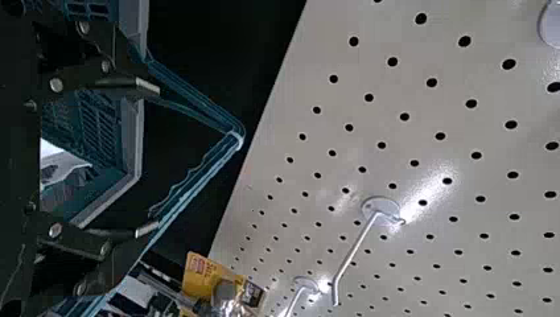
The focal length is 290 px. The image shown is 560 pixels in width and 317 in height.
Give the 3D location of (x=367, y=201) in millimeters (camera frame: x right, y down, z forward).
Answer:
(86, 43, 281)

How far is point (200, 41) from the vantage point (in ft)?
0.937

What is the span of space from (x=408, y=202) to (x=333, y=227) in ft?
0.293

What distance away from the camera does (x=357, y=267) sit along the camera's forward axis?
34.1 cm

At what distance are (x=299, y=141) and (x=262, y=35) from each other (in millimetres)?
103

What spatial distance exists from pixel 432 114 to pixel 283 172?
15.0cm

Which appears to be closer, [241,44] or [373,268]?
[241,44]

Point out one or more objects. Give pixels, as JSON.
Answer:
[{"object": "tube", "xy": [58, 163]}]

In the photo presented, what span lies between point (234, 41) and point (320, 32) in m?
0.097

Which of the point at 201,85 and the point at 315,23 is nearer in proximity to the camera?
the point at 315,23

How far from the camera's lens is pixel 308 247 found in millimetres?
352

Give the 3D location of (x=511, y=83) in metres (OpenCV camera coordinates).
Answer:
(0.151, -0.048, 0.185)

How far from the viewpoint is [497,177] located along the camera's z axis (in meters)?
0.222

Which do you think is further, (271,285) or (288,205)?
(271,285)

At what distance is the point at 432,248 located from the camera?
11.12 inches

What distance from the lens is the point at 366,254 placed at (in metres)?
0.323

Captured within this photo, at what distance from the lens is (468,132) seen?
21.2 centimetres

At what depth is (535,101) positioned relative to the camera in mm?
185
